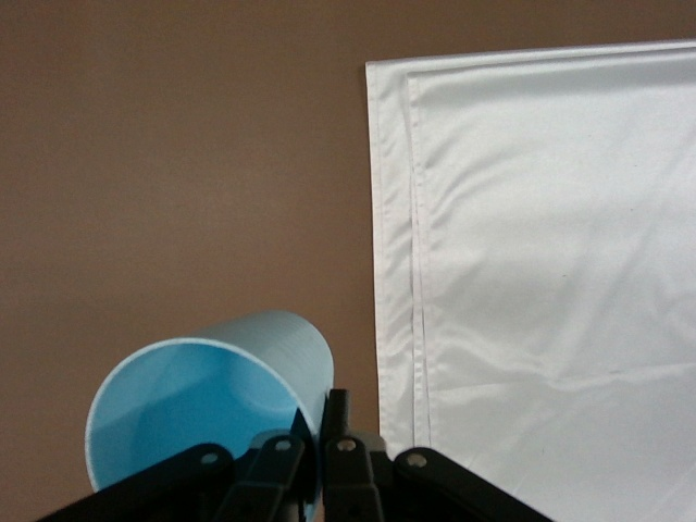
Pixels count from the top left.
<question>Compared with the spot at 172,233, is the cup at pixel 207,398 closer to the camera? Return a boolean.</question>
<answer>true</answer>
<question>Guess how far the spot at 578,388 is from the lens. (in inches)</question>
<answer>I'd say 19 inches.</answer>
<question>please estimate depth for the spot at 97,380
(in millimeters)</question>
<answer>Looks like 503 millimeters.</answer>
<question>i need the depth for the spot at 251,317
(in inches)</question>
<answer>The spot at 251,317 sits about 8 inches away.</answer>
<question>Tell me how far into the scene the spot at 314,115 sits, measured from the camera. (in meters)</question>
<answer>About 0.46 meters from the camera.</answer>
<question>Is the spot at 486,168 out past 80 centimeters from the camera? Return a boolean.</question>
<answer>false</answer>
